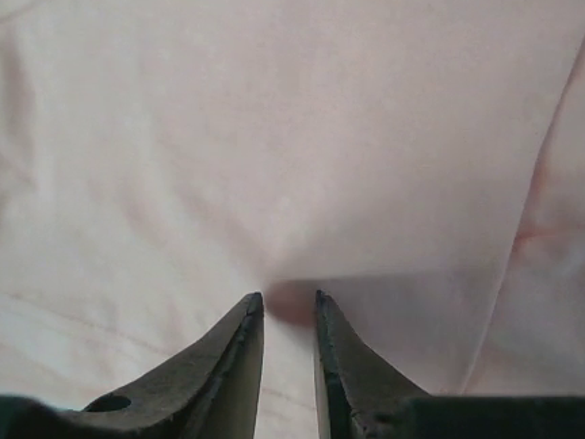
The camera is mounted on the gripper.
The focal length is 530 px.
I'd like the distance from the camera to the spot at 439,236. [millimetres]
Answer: 142 millimetres
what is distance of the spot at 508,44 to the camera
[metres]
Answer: 0.123 metres
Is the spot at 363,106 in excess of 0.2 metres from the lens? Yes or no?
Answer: no
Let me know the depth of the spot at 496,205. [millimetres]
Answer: 134 millimetres
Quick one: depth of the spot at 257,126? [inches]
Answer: 6.0 inches
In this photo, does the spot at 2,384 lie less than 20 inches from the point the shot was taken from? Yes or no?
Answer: yes
